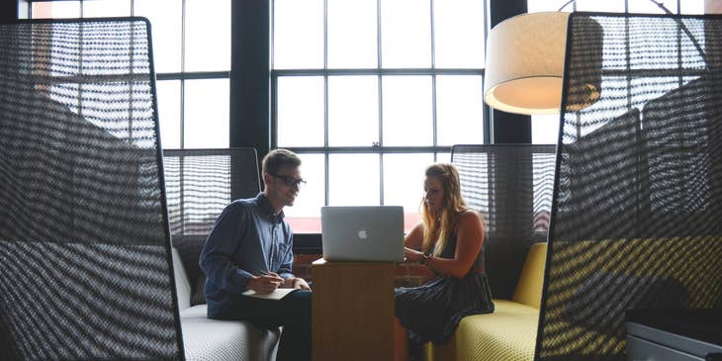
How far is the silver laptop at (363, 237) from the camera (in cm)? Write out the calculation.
Opposite edges: (321, 233), (405, 234)
Physical span ≈ 31.8 cm
Span in the image = √((405 - 321)² + (234 - 233)²) = 84 px
Focal length ≈ 560 px
Depth = focal length · physical span / span in the image = 560 · 31.8 / 84 = 212.0 cm
